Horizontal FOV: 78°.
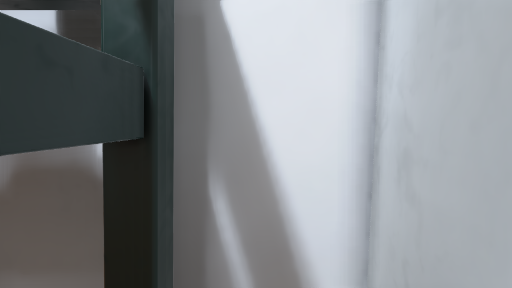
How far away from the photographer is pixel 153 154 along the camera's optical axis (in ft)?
0.90

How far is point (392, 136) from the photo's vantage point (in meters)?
0.29

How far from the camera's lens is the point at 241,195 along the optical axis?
0.37 m

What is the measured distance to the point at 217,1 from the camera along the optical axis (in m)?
0.36

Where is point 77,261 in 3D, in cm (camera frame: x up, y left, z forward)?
(-14.6, 22.1, 39.3)

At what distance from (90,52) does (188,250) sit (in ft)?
0.87

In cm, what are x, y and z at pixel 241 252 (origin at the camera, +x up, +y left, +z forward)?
(-12.9, 1.7, 37.6)

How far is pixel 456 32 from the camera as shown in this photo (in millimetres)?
191

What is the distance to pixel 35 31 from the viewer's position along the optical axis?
0.488 ft

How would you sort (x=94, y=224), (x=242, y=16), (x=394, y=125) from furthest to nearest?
(x=94, y=224) > (x=242, y=16) > (x=394, y=125)

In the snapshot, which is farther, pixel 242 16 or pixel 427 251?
pixel 242 16

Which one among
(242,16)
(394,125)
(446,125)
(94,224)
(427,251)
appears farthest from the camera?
(94,224)

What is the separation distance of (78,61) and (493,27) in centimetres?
22.1

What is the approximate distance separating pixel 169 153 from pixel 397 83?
0.22 metres

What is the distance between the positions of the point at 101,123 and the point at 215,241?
221 millimetres

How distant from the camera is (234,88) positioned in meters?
0.36

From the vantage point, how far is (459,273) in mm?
181

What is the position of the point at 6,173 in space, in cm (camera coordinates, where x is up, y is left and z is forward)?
(-3.6, 30.8, 39.2)

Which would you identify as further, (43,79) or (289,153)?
(289,153)

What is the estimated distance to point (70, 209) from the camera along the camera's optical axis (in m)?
0.39

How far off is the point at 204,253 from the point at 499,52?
0.34 metres

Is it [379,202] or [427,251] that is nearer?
[427,251]

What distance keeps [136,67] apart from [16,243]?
313 mm
